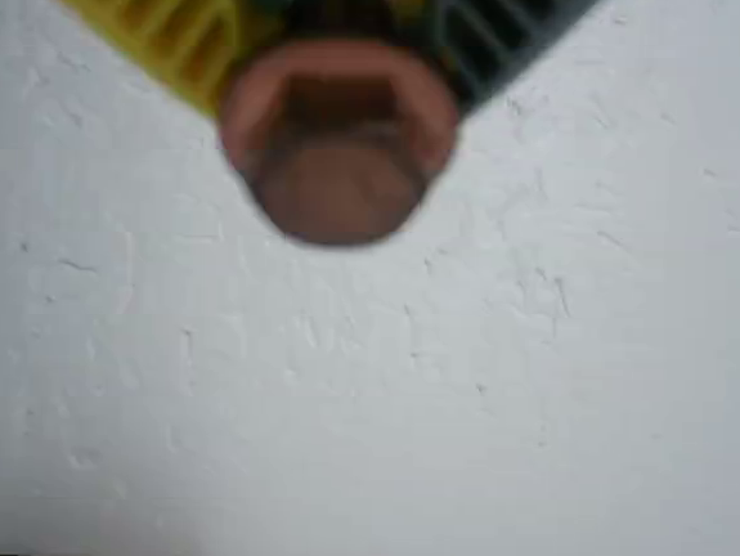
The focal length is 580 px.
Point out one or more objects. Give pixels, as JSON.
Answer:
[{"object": "copper-coloured hex-head bolt", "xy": [339, 144]}]

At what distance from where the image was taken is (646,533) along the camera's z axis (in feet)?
0.971

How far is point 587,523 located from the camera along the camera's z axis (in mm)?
301

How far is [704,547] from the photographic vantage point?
0.291 m

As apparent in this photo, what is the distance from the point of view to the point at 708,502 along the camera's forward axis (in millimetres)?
294

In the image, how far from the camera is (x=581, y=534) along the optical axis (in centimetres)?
30.1

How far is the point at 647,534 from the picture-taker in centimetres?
29.6
